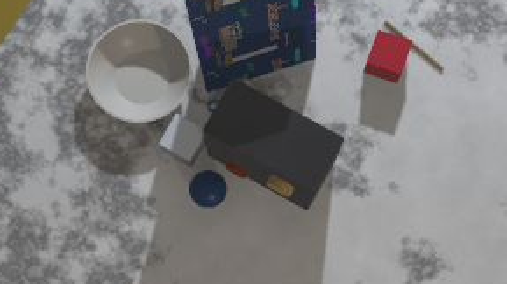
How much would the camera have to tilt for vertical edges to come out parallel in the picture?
78 degrees
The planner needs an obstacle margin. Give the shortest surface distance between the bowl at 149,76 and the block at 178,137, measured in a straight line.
6 mm
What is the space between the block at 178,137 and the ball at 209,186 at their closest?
13 mm
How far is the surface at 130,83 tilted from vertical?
90 degrees
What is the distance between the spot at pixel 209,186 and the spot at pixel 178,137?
62 mm
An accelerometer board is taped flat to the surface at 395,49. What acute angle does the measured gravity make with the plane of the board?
90 degrees
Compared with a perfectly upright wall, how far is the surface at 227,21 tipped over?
11 degrees
